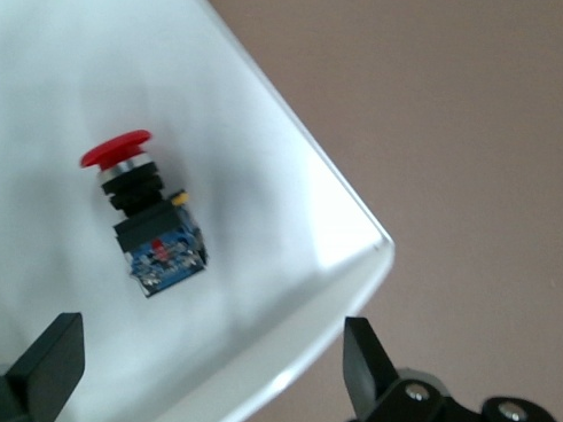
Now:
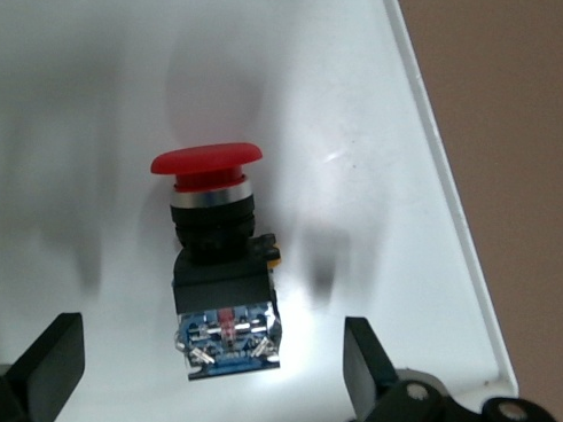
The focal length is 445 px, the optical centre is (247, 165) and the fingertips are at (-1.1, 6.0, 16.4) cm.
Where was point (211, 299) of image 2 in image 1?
[143, 236]
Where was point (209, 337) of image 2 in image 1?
[150, 263]
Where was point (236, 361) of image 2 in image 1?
[174, 274]
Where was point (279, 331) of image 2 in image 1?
[197, 245]
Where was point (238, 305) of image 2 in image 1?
[162, 234]
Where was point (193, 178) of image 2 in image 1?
[107, 160]
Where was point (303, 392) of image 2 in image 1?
[234, 282]
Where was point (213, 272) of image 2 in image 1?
[138, 217]
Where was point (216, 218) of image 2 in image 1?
[129, 180]
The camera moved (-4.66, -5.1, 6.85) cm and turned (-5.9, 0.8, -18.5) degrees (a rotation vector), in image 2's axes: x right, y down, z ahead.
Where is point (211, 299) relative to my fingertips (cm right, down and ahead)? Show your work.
Same point in image 1: (143, 236)
Lens distortion: small
Without the rotation = (143, 236) rotated by (5.9, -0.8, 18.5) degrees = (127, 153)
Disparity in y = 153 − 299 = -146 px
Pixels from centre = 153 − 165 = -12 px
Depth = (focal length × move down − pixels from centre × move ahead) / disparity = (445 × (-5.1) − (-12) × 6.85) / (-146) = (-2269.5 − (-82.2)) / (-146) = -2187.3 / (-146) = 15.0 cm
Right of the camera = (x − centre x) × depth / focal length = (211 − 247) × 15.0 / 445 = -1.2 cm
Down from the camera = (y − centre y) × depth / focal length = (299 − 165) × 15.0 / 445 = 4.5 cm
Offset = (right, down, depth) − fingertips = (-1.2, 4.5, 15.0) − (-1.1, 6.0, 16.4) = (-0.1, -1.5, -1.4) cm
Between the fingers? maybe
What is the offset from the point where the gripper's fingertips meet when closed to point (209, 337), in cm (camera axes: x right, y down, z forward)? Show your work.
Same point in image 1: (150, 263)
Lens distortion: small
Without the rotation = (150, 263) rotated by (5.9, -0.8, 18.5) degrees = (126, 181)
Disparity in y = 181 − 337 = -156 px
Pixels from centre = 181 − 165 = 16 px
Depth = (focal length × move down − pixels from centre × move ahead) / disparity = (445 × (-5.1) − 16 × 6.85) / (-156) = (-2269.5 − 109.6) / (-156) = -2379.1 / (-156) = 15.3 cm
Right of the camera = (x − centre x) × depth / focal length = (209 − 247) × 15.3 / 445 = -1.3 cm
Down from the camera = (y − centre y) × depth / focal length = (337 − 165) × 15.3 / 445 = 5.9 cm
Offset = (right, down, depth) − fingertips = (-1.3, 5.9, 15.3) − (-1.1, 6.0, 16.4) = (-0.2, -0.1, -1.1) cm
Between the fingers? yes
